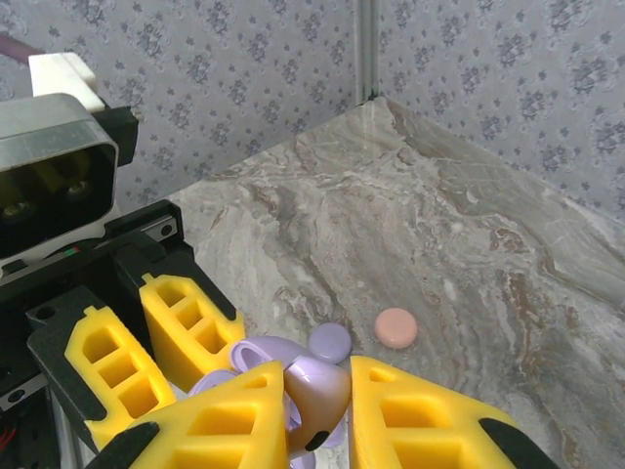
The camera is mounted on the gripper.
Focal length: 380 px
Of point x=588, y=340 and point x=226, y=265, the more remote from the camera is point x=226, y=265.
As far as I can tell, point x=162, y=218 is 18.4 cm from the camera.
From the camera's viewpoint, the closer of point x=358, y=241 and point x=70, y=332 is point x=70, y=332.
